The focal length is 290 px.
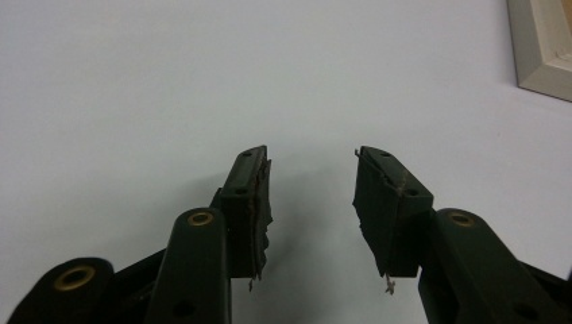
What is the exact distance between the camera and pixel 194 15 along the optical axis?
19.6 centimetres

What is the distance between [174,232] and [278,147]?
88 millimetres

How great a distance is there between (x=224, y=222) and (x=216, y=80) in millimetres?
117

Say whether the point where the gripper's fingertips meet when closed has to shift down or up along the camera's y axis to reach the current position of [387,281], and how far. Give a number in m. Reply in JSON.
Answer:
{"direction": "down", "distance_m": 0.038}

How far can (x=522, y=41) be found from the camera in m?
0.193

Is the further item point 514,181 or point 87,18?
point 87,18

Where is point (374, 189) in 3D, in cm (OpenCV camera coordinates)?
(2.6, 0.8, 8.8)

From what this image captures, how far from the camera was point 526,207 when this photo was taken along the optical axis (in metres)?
0.140

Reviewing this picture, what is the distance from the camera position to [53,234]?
11.9 centimetres

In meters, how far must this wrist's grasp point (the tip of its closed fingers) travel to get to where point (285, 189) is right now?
0.026

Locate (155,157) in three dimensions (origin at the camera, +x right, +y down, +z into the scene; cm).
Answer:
(-6.3, -0.2, 14.0)

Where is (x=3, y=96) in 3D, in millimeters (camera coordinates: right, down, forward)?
(-147, -34, 152)

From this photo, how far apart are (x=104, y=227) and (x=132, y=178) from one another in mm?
24

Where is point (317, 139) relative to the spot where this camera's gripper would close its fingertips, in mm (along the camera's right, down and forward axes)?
(7, -19, 38)

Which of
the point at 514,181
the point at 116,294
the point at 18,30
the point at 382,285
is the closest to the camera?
the point at 116,294

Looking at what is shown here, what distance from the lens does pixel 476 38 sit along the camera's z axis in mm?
204

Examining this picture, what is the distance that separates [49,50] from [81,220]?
0.115 meters

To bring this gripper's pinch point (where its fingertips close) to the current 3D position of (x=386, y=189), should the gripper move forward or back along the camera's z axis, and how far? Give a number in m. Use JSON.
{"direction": "back", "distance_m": 0.033}

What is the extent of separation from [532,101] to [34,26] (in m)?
0.309

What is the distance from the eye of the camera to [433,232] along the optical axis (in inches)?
2.73

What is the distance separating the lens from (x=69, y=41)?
0.577 feet

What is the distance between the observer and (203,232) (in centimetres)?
6.6

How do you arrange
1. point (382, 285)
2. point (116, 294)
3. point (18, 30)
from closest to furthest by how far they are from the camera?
point (116, 294)
point (382, 285)
point (18, 30)

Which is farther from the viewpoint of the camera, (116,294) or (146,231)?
(146,231)

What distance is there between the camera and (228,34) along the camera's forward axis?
0.618 feet

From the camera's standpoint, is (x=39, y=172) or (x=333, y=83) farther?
(x=333, y=83)

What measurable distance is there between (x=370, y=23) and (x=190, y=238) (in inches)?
7.78
